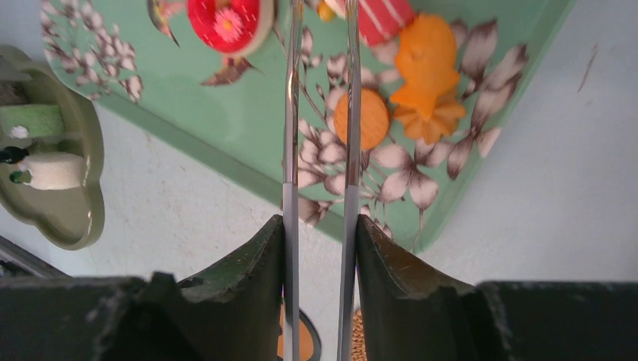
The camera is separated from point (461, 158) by 0.218 m.
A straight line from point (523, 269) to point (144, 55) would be 0.375 m long.
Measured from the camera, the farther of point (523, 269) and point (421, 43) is point (523, 269).
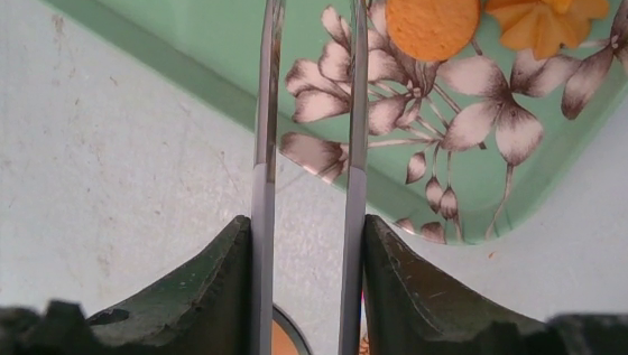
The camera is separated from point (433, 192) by 0.244 m.
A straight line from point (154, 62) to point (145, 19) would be 0.031 m long.
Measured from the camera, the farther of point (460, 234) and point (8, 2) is point (8, 2).
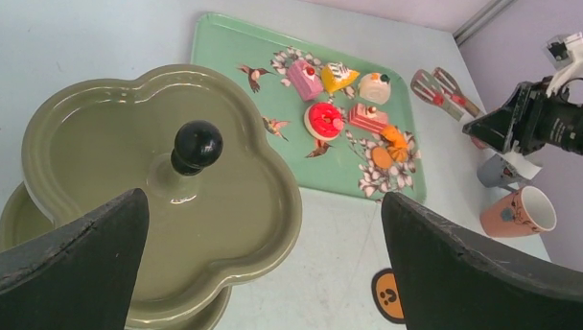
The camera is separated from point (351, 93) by 0.800 m.
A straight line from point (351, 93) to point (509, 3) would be 0.498 m long.
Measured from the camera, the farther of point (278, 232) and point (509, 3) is point (509, 3).
